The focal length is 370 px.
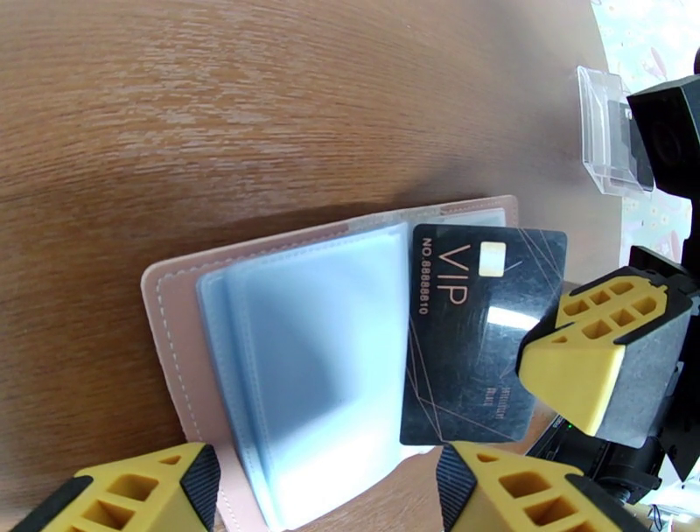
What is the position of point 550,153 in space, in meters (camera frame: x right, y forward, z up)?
(0.141, 0.196, 0.079)

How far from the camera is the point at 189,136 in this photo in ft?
0.257

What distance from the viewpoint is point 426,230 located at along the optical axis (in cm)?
11.2

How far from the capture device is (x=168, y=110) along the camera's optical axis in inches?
2.91

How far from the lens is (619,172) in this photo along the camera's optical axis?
0.778 ft

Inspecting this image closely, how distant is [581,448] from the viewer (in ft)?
0.898

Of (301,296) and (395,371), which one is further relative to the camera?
(395,371)

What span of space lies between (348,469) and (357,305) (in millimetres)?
62

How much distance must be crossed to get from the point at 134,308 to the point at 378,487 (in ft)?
0.410

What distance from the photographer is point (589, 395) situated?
87 millimetres

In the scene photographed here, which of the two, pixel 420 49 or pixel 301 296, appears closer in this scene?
pixel 301 296

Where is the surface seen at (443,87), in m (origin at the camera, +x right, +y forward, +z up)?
(0.044, 0.127, 0.075)

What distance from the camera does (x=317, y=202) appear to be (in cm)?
10.2

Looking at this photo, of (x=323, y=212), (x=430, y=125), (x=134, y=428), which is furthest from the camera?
(x=430, y=125)

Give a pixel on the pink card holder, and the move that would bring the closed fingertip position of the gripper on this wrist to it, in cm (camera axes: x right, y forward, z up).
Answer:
(171, 350), offset (-4.1, -1.0, 3.1)

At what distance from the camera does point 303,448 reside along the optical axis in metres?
0.103

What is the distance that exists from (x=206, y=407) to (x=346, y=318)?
4.5 centimetres

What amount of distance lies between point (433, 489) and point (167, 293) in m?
0.172

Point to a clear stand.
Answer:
(608, 131)
